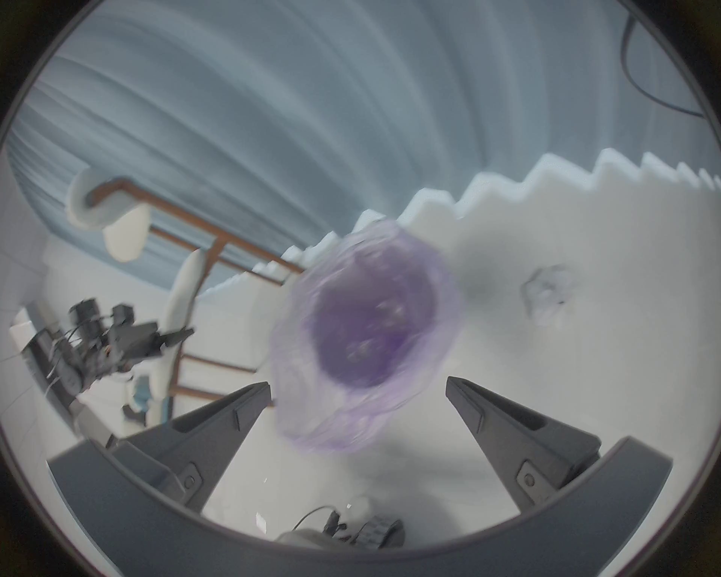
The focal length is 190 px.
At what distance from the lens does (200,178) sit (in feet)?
1.47

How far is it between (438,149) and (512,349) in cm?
46.9

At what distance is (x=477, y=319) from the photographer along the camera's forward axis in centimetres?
36.5

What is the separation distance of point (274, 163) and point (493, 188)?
1.869 feet

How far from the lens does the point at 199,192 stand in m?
0.51

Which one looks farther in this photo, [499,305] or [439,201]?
[439,201]

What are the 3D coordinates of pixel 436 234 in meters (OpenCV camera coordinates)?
(0.208, -0.145, 0.490)

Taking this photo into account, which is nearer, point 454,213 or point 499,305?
point 499,305

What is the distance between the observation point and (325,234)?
2.623ft

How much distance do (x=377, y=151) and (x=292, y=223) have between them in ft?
1.40

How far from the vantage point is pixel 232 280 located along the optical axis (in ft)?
4.48

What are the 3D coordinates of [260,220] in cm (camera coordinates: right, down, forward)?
(-37.0, -25.3, 65.7)

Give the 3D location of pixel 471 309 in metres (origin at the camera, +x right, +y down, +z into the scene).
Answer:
(0.241, 0.045, 0.381)

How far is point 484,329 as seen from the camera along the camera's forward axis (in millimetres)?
349

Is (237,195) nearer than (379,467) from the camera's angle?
No

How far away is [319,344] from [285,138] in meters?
0.49

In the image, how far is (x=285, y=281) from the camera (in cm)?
85.0

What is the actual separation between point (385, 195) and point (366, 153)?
0.490 ft

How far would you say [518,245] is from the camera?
34.5cm

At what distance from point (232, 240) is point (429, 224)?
0.53 m

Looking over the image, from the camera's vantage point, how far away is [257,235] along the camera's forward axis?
0.77 metres
